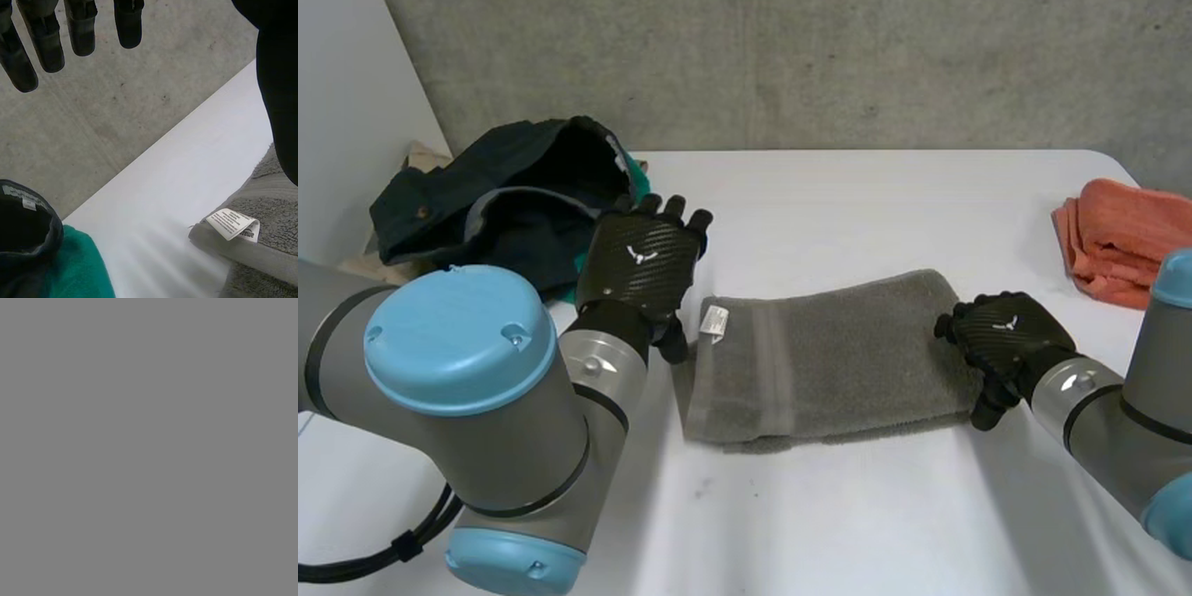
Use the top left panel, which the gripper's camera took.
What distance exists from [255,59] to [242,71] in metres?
0.067

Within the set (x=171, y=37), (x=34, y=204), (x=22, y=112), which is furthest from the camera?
(x=171, y=37)

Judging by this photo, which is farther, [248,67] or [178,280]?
[248,67]

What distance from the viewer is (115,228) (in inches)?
17.44

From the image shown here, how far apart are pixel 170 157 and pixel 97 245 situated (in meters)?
0.224

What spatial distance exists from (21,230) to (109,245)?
125mm

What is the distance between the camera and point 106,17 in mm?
678

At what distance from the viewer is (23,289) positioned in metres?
0.310

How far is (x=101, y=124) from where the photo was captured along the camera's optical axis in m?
0.685

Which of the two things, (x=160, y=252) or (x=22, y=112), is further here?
(x=22, y=112)

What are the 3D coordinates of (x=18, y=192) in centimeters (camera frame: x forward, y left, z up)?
(37.2, 17.5, -5.9)

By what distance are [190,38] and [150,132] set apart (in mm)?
277

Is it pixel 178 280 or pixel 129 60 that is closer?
pixel 178 280

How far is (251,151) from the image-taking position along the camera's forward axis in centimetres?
39.5

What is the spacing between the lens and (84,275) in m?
0.336

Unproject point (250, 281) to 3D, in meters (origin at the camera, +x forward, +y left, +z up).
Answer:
(0.212, -0.076, -0.099)

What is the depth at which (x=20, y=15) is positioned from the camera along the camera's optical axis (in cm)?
60.5

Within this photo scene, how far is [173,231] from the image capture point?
0.342 metres

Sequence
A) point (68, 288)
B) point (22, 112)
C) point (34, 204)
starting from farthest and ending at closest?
point (22, 112) > point (34, 204) > point (68, 288)

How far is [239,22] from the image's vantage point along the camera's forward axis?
82.9 centimetres

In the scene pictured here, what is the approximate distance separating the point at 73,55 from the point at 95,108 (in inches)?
5.02

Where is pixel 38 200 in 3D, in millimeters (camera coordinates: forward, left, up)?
(372, 148, -68)

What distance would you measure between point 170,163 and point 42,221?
0.829 ft
